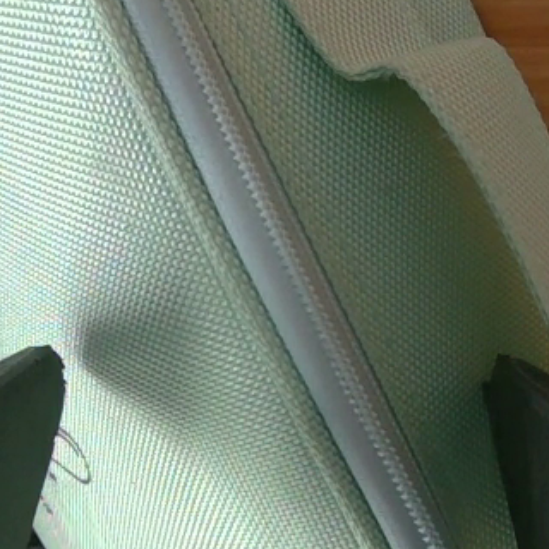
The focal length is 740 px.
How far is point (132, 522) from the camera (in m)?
0.187
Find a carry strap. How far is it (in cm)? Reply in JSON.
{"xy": [355, 16], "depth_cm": 13.0}
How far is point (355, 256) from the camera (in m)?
0.123
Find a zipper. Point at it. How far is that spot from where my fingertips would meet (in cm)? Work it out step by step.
Where the fingertips would meet: at (271, 368), depth ≈ 14.9 cm
Zipper: at (270, 241), depth ≈ 11.5 cm
Forward = object depth - fingertip depth = 11.5 - 14.9 = -3.4 cm
Right of the fingertips ≈ 0.1 cm
Down from the fingertips ≈ -2.4 cm
Distance = √(forward² + right² + down²) = √((-3.4)² + 0.1² + (-2.4)²) = 4.2 cm
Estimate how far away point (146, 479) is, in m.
0.169
